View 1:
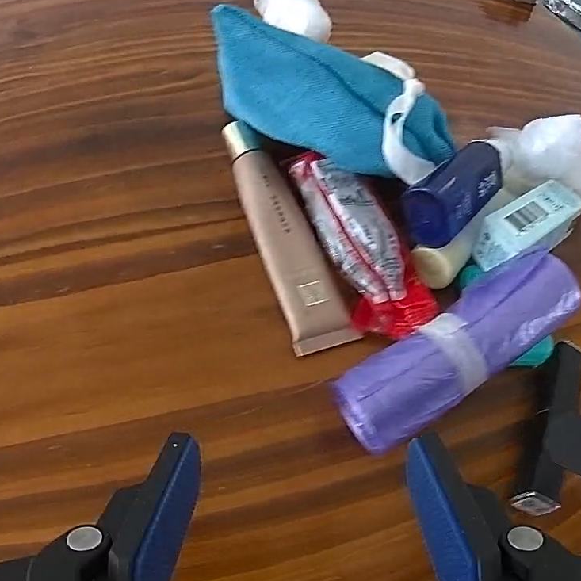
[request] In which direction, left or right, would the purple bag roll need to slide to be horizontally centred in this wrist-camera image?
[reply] left
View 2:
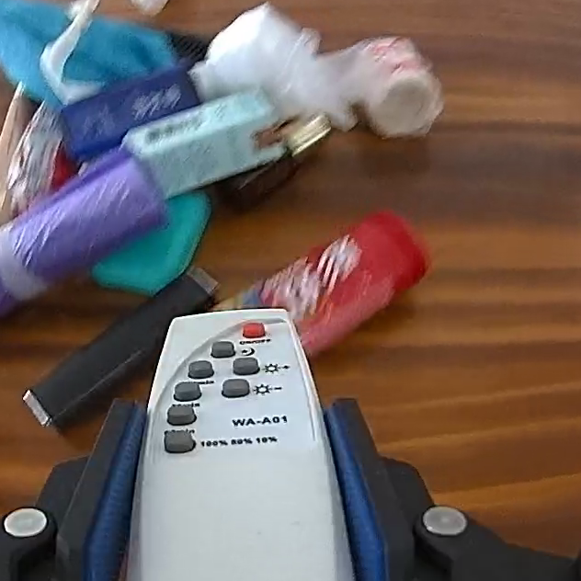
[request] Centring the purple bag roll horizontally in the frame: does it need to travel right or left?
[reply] right
